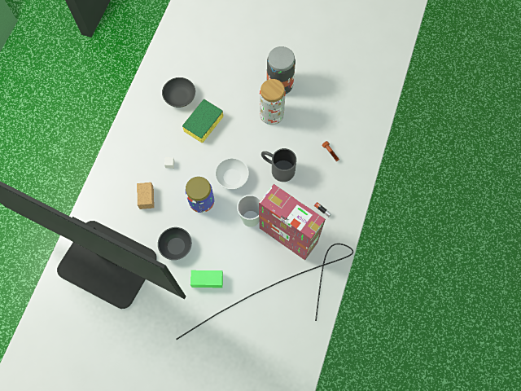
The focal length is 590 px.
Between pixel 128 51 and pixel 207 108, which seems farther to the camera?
pixel 128 51

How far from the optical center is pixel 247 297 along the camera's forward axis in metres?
1.499

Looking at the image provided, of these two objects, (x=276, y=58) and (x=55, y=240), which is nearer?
(x=276, y=58)

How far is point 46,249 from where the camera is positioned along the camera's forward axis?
7.761ft

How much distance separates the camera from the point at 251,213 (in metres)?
1.577

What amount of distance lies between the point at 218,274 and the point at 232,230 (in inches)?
5.27

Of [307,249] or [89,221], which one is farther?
[89,221]

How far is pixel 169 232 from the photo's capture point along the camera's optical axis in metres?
1.543

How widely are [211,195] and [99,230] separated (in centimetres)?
31.4

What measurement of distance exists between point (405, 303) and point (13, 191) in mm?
1615

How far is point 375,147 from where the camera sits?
1646 mm

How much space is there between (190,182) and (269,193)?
0.237 meters

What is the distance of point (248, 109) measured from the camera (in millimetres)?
1688

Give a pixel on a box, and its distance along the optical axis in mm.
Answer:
(290,221), 1357 mm

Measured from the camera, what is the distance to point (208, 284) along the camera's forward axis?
1.481 metres

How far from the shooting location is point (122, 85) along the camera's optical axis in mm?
2624

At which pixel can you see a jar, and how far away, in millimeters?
(199, 194), 1491 millimeters

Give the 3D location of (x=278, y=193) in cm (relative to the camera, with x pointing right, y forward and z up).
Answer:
(4.3, 138.1, 0.5)

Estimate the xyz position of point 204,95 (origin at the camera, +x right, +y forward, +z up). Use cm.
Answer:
(-16.1, 170.4, 28.9)
